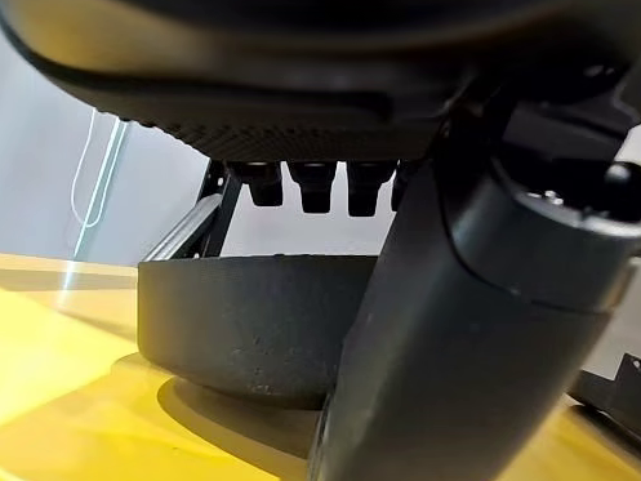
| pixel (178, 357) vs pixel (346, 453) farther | pixel (178, 357) |
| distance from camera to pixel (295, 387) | 9.6 centimeters |
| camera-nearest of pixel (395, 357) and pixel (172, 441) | pixel (395, 357) |
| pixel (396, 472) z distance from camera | 7.1 centimeters |
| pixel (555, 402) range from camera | 6.1 centimeters |
